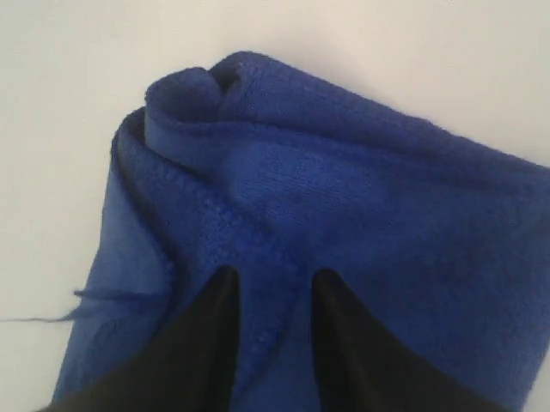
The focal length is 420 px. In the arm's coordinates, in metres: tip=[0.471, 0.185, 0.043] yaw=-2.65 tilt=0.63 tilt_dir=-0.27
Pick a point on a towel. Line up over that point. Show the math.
Towel: at (253, 166)
Spot straight below the gripper: (310, 286)
Offset right in the image ≈ -0.022 m
Offset up in the image ≈ 0.042 m
Image right, in the arm's axes = (cos(yaw), sin(yaw)) = (cos(-2.65), sin(-2.65)) = (-0.882, -0.472)
Image up, in the arm's axes = (-sin(yaw), cos(yaw)) = (0.472, -0.882)
Move = offset right × image right + offset up × image up = -0.022 × (-0.882, -0.472) + 0.042 × (0.472, -0.882) = (0.039, -0.027) m
Goal = tip + move = (0.471, 0.185) + (0.039, -0.027) = (0.510, 0.158) m
Distance to move = √(0.039² + (-0.027)²) = 0.047 m
Lined up before the move (within 0.02 m)? 0.047 ≥ 0.02, so no
